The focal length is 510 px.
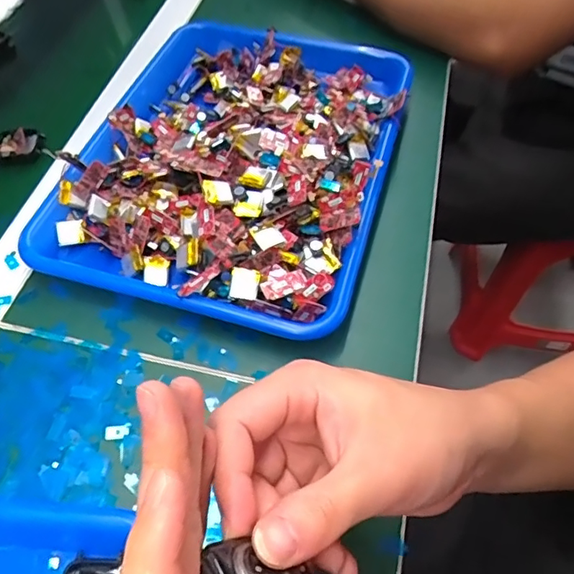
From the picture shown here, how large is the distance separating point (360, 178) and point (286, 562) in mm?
294

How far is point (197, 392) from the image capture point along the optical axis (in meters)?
0.18

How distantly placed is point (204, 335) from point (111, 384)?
71mm

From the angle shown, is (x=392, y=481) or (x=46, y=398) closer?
(x=392, y=481)

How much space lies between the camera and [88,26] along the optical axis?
1.30 meters

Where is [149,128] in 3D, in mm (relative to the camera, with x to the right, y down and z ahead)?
(-125, -144, 467)

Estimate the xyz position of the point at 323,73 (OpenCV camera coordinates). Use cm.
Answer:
(3.7, -21.7, 52.2)

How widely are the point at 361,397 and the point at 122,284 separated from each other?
21.2 centimetres

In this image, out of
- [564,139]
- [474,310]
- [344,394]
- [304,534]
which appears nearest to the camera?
[304,534]

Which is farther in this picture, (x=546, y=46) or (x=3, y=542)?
(x=546, y=46)

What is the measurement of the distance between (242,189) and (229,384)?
13.9 cm

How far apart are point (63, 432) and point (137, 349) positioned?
70 millimetres

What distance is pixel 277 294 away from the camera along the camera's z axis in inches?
13.58

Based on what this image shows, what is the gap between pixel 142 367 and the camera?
353 millimetres

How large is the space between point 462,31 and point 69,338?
1.539ft

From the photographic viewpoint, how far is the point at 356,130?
0.44 metres

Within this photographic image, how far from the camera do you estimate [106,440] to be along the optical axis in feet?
1.06

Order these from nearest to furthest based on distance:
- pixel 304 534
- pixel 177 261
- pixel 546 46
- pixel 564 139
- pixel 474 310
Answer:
pixel 304 534 < pixel 177 261 < pixel 546 46 < pixel 564 139 < pixel 474 310

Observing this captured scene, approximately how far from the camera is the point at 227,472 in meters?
0.19

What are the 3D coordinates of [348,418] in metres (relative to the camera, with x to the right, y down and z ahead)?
(0.026, 0.054, 0.211)

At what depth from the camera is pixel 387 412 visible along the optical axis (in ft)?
0.69

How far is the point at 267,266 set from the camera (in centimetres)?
35.7
